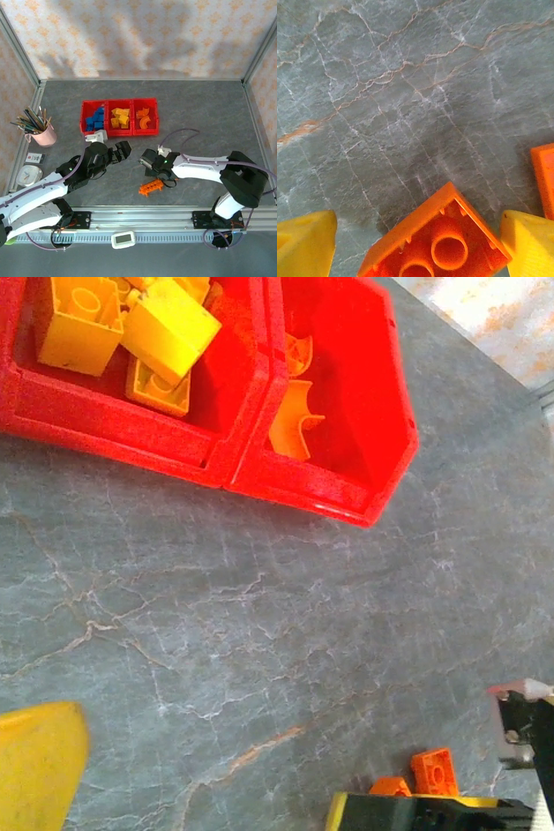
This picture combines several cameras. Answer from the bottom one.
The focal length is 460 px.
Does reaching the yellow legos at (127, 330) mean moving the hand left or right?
Left
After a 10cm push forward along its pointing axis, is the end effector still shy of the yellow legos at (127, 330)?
Yes
